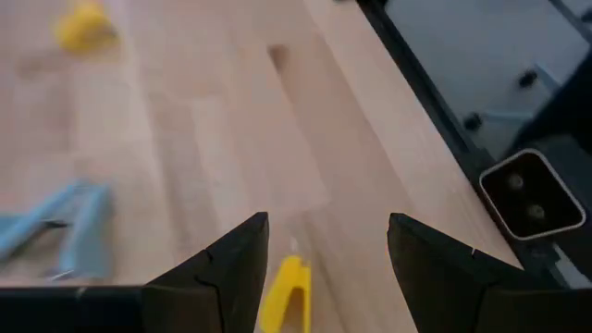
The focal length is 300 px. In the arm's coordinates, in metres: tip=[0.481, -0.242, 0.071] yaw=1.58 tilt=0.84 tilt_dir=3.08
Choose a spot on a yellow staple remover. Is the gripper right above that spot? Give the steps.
Yellow staple remover: pixel (284, 296)
Where the gripper would land: (307, 259)
Gap right in the picture ≈ -0.013 m
Gap up in the picture ≈ -0.020 m
Picture right, in the arm's axes = (cos(yaw), sin(yaw)) = (cos(1.58), sin(1.58)) = (-0.009, 1.000)
Picture up, in the arm's axes = (-sin(yaw), cos(yaw)) = (-1.000, -0.009)
Move = gap right × picture right + gap up × picture up = -0.013 × (-0.009, 1.000) + (-0.020) × (-1.000, -0.009) = (0.020, -0.013) m
Goal = tip + move = (0.481, -0.242) + (0.020, -0.013) = (0.501, -0.255) m
Distance to move = √(0.020² + (-0.013)²) = 0.024 m
Lined up (within 0.02 m)? 0.024 ≥ 0.02, so no
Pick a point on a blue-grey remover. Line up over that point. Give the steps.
Blue-grey remover: pixel (90, 235)
Where the gripper would land: (307, 259)
Gap right in the picture ≈ -0.112 m
Gap up in the picture ≈ 0.007 m
Picture right, in the arm's axes = (cos(yaw), sin(yaw)) = (cos(1.58), sin(1.58)) = (-0.009, 1.000)
Picture up, in the arm's axes = (-sin(yaw), cos(yaw)) = (-1.000, -0.009)
Move = gap right × picture right + gap up × picture up = -0.112 × (-0.009, 1.000) + 0.007 × (-1.000, -0.009) = (-0.006, -0.112) m
Goal = tip + move = (0.481, -0.242) + (-0.006, -0.112) = (0.475, -0.354) m
Distance to move = √((-0.006)² + (-0.112)²) = 0.112 m
Lined up to begin with (within 0.02 m)? 0.112 ≥ 0.02, so no
